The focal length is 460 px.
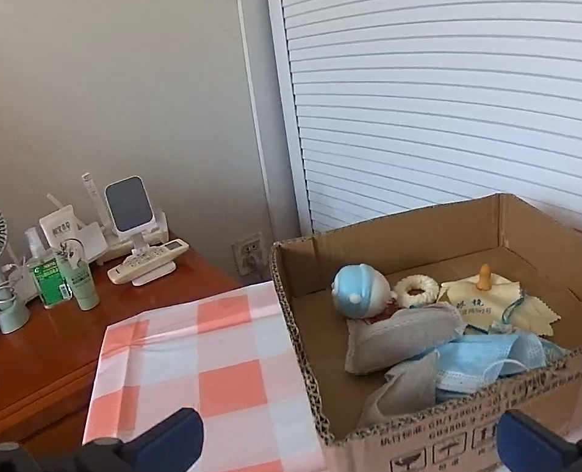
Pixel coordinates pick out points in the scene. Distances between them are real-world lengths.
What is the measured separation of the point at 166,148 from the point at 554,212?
74.1cm

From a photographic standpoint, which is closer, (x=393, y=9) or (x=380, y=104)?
(x=393, y=9)

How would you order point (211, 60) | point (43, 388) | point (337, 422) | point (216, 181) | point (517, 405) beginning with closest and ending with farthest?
point (517, 405) → point (337, 422) → point (43, 388) → point (211, 60) → point (216, 181)

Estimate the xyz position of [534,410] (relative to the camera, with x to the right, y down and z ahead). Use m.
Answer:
(0.136, 0.096, 0.214)

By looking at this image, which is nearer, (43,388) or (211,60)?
(43,388)

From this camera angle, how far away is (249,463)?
28.0 cm

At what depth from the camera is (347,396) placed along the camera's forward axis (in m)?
0.302

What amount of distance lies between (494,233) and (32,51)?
0.840m

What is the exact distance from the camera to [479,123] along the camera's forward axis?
1.967 feet

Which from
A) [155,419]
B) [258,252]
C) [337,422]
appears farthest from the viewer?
[258,252]

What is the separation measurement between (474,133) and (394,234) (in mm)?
284

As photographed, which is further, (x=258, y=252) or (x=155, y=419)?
(x=258, y=252)

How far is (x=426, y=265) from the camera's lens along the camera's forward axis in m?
0.449

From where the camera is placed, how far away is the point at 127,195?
0.680m

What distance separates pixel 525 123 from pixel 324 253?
0.340 meters

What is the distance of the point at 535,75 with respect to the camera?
49.4 centimetres

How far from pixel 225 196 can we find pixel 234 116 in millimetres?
183

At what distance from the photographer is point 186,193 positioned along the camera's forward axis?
38.71 inches

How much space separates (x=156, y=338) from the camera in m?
0.433

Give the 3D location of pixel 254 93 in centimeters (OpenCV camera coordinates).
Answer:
(-8.6, -32.1, 98.7)

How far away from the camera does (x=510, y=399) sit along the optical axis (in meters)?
0.205

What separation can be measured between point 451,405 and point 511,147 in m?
0.479

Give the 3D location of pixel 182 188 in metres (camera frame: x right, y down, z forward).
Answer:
(-0.236, -0.107, 0.973)
